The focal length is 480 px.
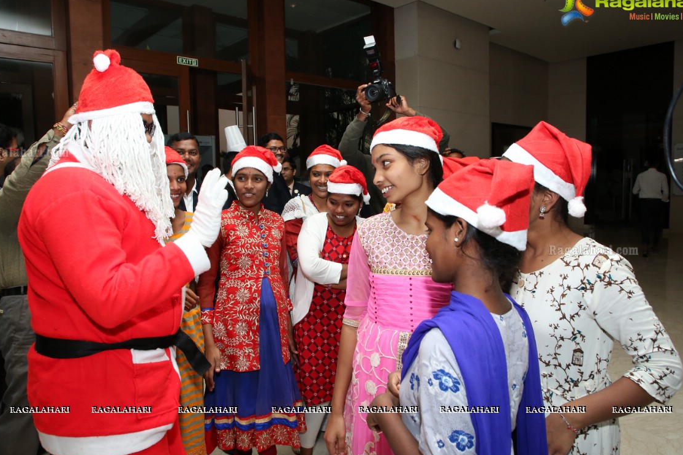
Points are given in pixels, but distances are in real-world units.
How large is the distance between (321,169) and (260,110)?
10.6ft

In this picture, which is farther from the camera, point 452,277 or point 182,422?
point 182,422

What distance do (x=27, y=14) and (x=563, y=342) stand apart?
5.20 metres

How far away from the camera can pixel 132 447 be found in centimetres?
120

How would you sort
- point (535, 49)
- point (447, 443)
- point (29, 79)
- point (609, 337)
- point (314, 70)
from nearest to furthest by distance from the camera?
point (447, 443) < point (609, 337) < point (29, 79) < point (314, 70) < point (535, 49)

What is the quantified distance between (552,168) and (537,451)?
0.74m

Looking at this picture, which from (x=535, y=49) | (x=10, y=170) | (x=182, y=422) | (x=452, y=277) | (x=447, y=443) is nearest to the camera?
(x=447, y=443)

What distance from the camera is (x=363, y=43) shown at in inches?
303

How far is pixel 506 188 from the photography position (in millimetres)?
994

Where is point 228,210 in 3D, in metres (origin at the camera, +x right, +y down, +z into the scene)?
(-0.57, -0.09, 2.40)

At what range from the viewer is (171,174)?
2.35 metres

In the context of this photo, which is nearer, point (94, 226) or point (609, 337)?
point (94, 226)

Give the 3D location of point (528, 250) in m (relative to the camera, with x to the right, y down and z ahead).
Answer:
(0.56, 0.07, 1.42)

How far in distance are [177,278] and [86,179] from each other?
325 mm

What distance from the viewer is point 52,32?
14.7 ft

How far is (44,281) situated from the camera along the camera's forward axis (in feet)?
3.86

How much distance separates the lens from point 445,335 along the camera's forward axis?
37.2 inches

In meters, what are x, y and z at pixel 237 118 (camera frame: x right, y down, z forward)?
(-1.27, -1.33, 5.82)

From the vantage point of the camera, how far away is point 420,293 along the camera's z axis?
4.90ft

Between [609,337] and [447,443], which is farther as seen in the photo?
[609,337]

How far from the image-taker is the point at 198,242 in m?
1.22

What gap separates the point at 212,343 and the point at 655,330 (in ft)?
5.79

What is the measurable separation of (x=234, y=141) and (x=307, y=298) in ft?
8.03
